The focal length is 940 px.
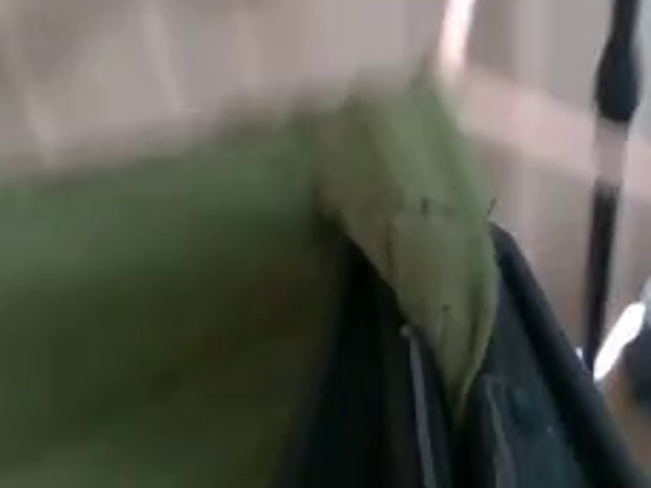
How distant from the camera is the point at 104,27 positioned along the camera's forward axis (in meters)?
0.732

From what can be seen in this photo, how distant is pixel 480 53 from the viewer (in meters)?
0.959

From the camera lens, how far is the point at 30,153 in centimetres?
76.5

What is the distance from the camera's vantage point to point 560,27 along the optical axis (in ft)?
3.314

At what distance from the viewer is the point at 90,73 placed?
2.459 ft

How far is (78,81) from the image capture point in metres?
0.750
